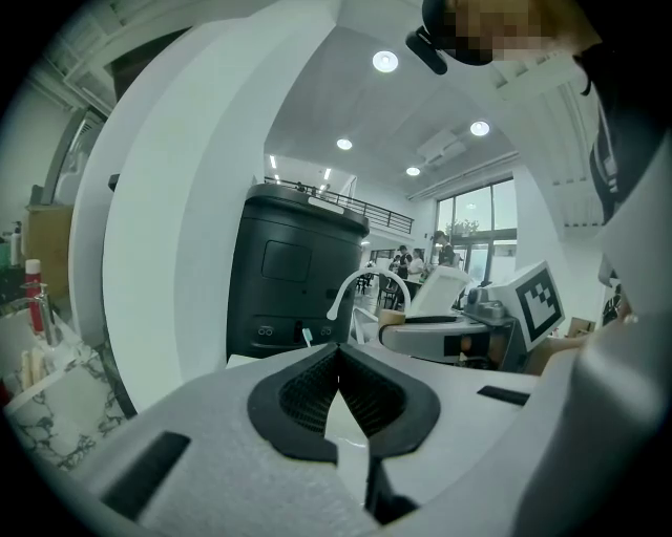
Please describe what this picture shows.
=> A wide-angle view over a gripper's dark jaws shows a bright, high-ceilinged indoor space with a large dark bin-like container, a marbled surface on the left, and several people in the background.
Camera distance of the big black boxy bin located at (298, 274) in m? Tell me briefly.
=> About 0.54 meters from the camera.
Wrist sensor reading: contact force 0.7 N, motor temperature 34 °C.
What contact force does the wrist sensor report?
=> 0.7 N
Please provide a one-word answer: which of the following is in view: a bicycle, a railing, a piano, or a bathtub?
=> Railing
